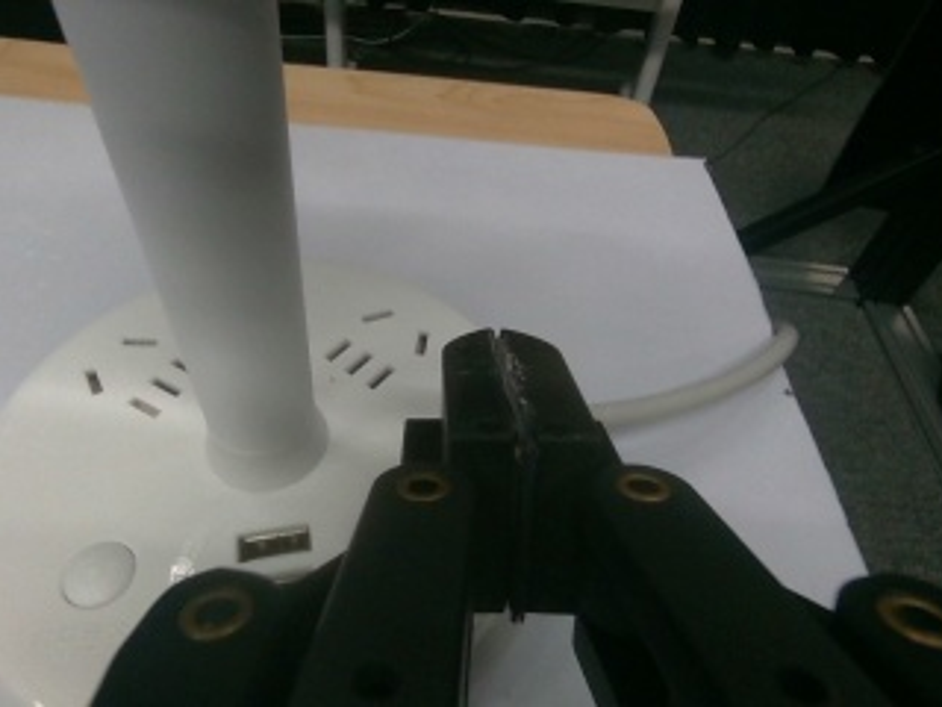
In the camera's image, would moving the USB port straight to the left head it toward the round button at (x=98, y=575)?
yes
Suppose you stand behind the camera facing the same way. Which shoulder, left or right, is the USB port farther from?
right
If arms enter from the left and right edges of the photo and the nearer arm always does the grasp, should the right arm take the round button at (x=98, y=575)?
no
